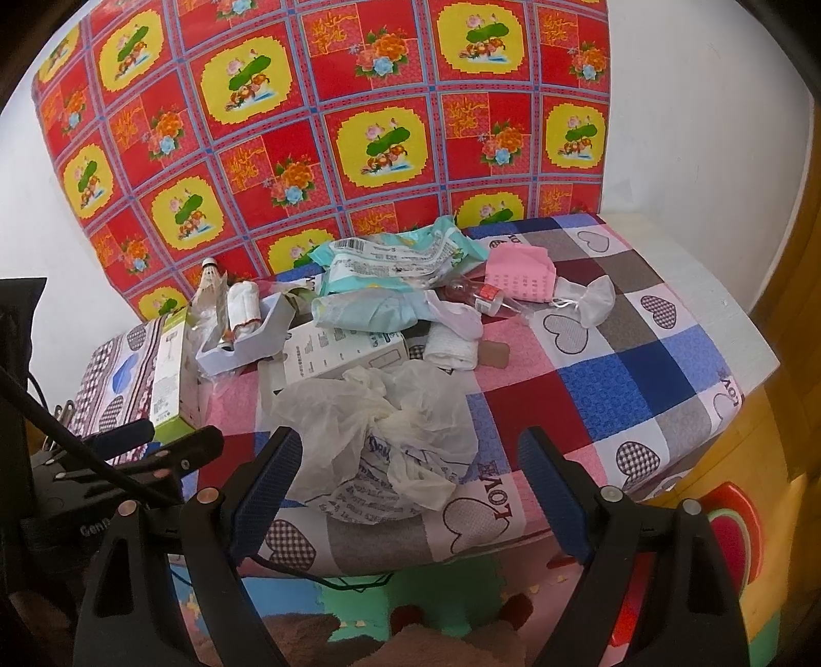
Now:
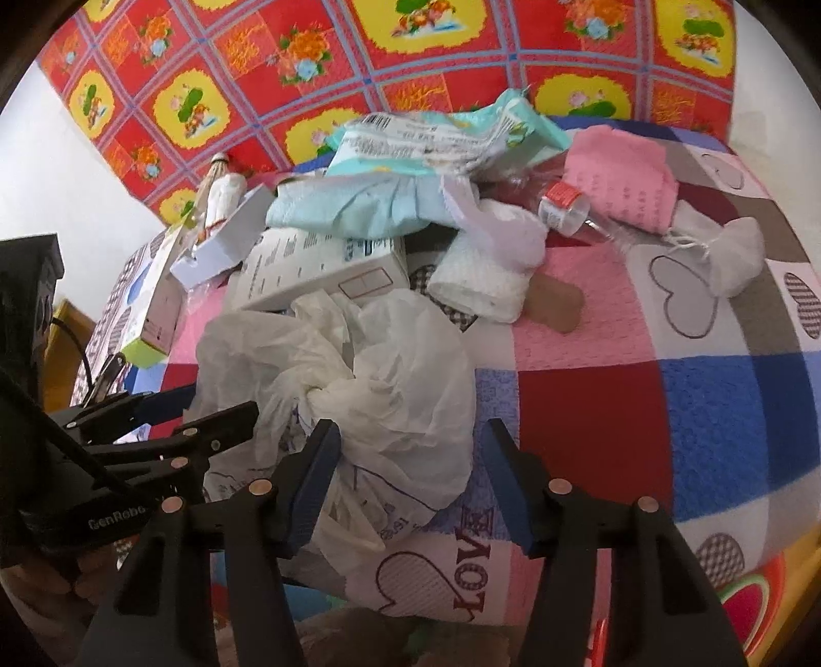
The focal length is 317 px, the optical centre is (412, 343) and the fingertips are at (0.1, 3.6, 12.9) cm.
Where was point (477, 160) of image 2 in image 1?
[435, 276]
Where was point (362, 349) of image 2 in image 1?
[405, 394]
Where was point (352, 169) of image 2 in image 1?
[353, 285]
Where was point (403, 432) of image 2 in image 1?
[439, 430]
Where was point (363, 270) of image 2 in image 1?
[385, 352]
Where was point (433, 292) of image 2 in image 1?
[427, 359]
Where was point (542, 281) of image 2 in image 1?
[484, 344]
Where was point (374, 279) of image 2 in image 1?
[391, 356]
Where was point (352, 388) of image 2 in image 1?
[405, 414]
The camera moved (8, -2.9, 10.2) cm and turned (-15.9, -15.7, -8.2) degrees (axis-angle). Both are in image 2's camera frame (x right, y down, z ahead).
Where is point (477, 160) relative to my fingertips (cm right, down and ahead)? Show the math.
Same point in image 1: (435, 276)
Lens distortion: too large to triangulate
Depth by eye ≈ 16.5 cm
Right of the camera ≈ 3.9 cm
Down from the camera ≈ -11.1 cm
Offset = (right, down, depth) - fingertips = (3.9, -11.1, 16.5) - (0.1, 3.6, 12.9) = (3.8, -14.7, 3.6) cm
Between the fingers? no
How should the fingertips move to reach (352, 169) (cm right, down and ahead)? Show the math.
Same point in image 1: (353, 285)
Lens distortion: large, but it has little effect on this depth
With the camera's turn undone = (353, 285) rotated by (15.9, 15.7, 8.2) degrees = (456, 185)
Shift in x = 456 - 352 = 104 px
Pixels from centre = 456 - 412 = 44 px
Depth = (focal length × move right - pixels from centre × move ahead) / shift = (317 × 8 - 44 × 10.2) / 104 = (2536 - 448.8) / 104 = 2087.2 / 104 = 20.1 cm
Right of the camera ≈ -4.3 cm
Down from the camera ≈ -12.6 cm
Offset = (right, down, depth) - fingertips = (-4.3, -12.6, 20.1) - (0.1, 3.6, 12.9) = (-4.4, -16.2, 7.2) cm
Between the fingers? no
